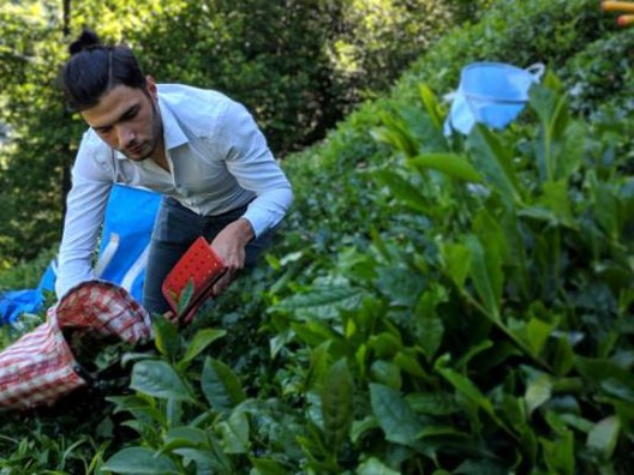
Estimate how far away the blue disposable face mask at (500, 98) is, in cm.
310.9
